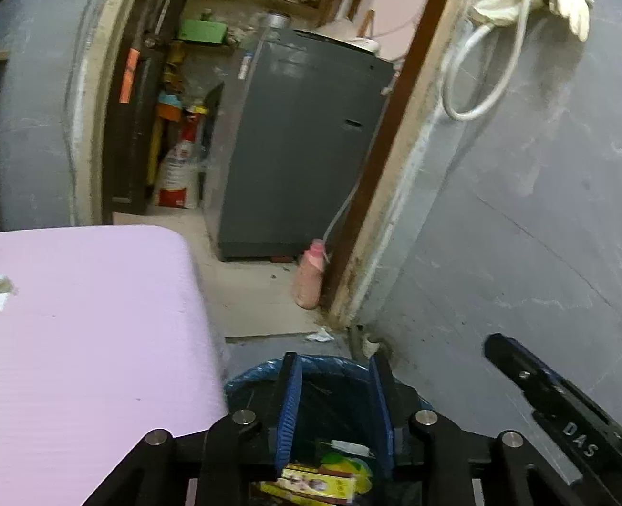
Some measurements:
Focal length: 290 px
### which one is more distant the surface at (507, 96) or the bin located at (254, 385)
surface at (507, 96)

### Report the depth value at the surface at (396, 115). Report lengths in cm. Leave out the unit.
67.1

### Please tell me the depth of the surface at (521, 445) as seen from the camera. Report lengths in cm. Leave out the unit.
5.2

